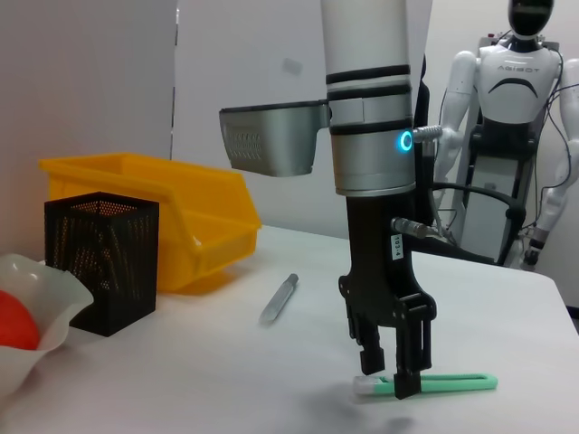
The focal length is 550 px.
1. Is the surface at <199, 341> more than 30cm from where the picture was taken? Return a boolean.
true
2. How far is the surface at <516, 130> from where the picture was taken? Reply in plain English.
The photo places the surface at <516, 130> at a depth of 223.0cm.
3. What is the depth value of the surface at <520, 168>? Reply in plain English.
The camera sees the surface at <520, 168> at a depth of 234.5cm.
